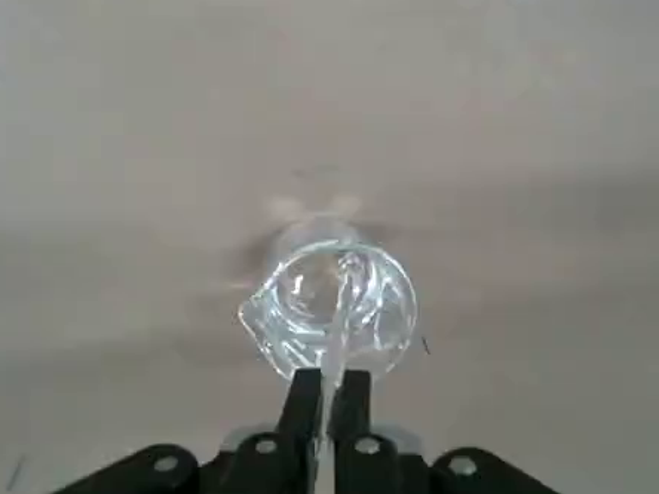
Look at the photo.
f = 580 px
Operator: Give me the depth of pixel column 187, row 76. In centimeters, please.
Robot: 25.7
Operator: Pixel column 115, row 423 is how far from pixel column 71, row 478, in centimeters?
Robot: 3.5
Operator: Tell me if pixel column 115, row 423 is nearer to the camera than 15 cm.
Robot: no
